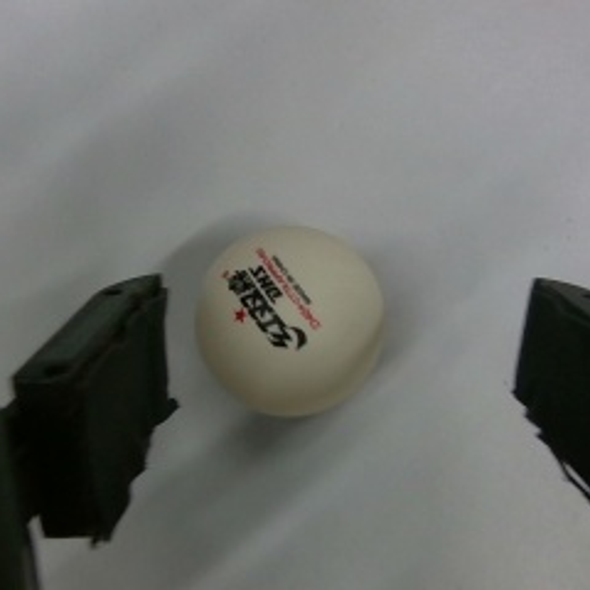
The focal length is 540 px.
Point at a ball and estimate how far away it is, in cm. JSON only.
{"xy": [288, 310], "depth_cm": 9.3}
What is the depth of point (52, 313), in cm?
12.8
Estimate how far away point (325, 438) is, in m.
0.13
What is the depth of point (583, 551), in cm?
13.8
